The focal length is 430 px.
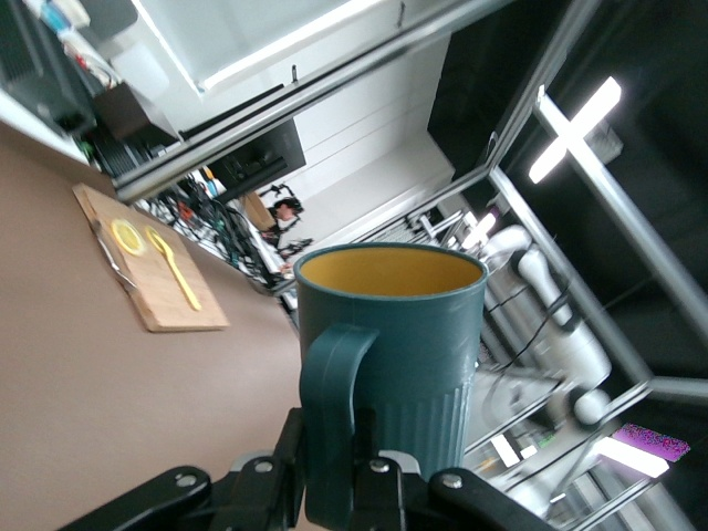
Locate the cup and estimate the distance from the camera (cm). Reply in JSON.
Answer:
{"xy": [408, 353], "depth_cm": 14.6}

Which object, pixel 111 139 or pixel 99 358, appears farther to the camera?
pixel 111 139

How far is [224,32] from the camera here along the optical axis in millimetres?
2812

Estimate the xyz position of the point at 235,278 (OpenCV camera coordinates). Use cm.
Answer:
(-38.4, 2.5, 134.6)

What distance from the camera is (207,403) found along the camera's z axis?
2.073ft

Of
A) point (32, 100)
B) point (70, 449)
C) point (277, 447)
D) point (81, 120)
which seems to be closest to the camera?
point (277, 447)

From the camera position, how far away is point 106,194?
2.257ft

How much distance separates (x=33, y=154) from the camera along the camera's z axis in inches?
22.12

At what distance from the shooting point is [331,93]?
0.792 meters

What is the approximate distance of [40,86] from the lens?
1.972 feet

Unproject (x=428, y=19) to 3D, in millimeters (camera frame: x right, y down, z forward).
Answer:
(133, -469, 795)

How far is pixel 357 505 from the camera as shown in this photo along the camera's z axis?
3.74 inches

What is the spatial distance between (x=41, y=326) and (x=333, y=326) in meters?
0.371

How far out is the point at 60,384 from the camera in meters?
0.369

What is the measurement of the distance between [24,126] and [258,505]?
69.2cm

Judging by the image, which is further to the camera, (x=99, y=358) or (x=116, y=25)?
(x=116, y=25)

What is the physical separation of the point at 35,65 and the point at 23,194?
22.9cm

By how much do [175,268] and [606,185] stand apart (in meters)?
1.297
